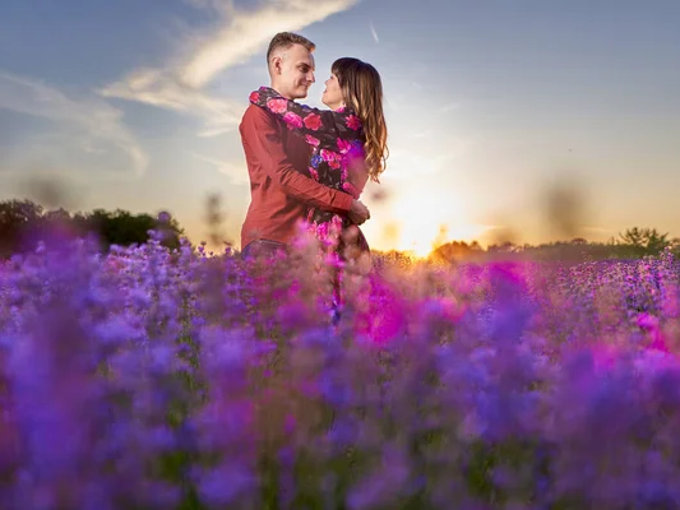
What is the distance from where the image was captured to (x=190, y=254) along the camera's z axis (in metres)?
5.49

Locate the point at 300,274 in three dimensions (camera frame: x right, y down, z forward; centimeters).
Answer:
(-20, 10, 345)

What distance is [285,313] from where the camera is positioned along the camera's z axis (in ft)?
9.19

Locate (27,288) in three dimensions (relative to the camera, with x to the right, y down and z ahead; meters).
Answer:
(-1.60, 0.17, 3.45)

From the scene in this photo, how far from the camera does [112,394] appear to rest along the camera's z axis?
6.41 feet

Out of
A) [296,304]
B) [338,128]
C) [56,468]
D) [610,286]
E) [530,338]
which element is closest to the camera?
[56,468]

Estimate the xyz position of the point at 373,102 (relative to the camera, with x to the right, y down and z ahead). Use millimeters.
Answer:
(239, -1101, 4858)

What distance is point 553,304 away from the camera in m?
5.95

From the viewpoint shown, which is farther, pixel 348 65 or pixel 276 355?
pixel 348 65

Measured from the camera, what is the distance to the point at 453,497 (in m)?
1.52

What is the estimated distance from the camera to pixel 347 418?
2035 millimetres

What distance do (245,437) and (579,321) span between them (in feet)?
8.73

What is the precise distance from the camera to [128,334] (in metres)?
2.30

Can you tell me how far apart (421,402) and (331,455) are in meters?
0.51

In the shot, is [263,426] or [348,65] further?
[348,65]

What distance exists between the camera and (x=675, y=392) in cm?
195

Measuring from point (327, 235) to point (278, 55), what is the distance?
4.69 ft

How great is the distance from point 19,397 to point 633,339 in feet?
7.77

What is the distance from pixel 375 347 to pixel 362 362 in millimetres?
683

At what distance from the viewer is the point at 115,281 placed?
4.18 metres

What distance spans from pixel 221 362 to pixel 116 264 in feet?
16.8

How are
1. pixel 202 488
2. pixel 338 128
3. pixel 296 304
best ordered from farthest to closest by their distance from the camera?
pixel 338 128 → pixel 296 304 → pixel 202 488
